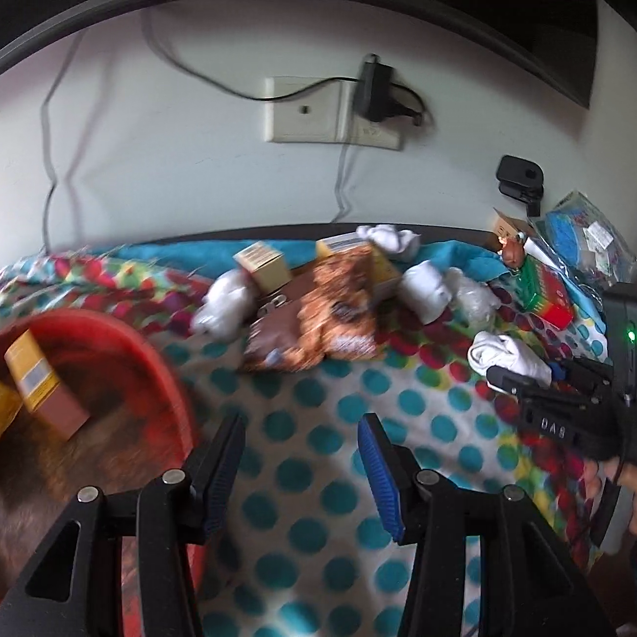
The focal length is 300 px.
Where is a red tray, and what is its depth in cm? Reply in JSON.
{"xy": [159, 363], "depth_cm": 19.4}
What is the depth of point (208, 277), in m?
0.291
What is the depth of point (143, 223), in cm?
34.5
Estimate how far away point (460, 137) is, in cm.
31.9
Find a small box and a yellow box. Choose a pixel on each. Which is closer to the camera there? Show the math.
Small box: pixel (264, 265), depth ≈ 25.6 cm
Yellow box: pixel (43, 387), depth ≈ 15.4 cm
Comparison: 15.4 < 25.6
Closer: yellow box
